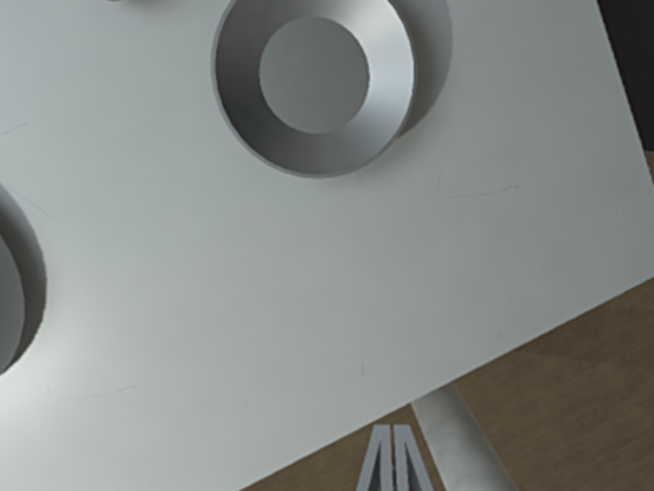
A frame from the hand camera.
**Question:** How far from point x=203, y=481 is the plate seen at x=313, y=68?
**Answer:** 0.373 m

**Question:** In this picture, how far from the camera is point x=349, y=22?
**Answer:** 0.396 m

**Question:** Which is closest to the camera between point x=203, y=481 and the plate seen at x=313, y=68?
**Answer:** the plate seen at x=313, y=68

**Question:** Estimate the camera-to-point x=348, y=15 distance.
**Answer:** 0.394 m

